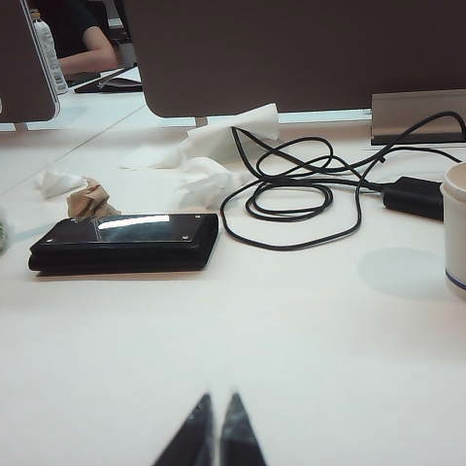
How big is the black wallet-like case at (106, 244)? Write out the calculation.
Physical size ≈ 18.2 cm
Endpoints: (30, 247), (216, 240)
Apparent size = √((216 − 30)² + (247 − 240)²) = 186 px
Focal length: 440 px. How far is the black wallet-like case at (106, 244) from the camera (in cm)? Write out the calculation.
Depth = focal length × physical size / apparent size = 440 × 18.2 / 186 = 43.1 cm
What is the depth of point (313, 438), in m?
0.258
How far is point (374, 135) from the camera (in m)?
0.718
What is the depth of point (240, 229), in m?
0.486
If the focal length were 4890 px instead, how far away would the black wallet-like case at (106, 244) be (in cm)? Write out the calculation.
Depth = focal length × physical size / apparent size = 4890 × 18.2 / 186 = 478.5 cm
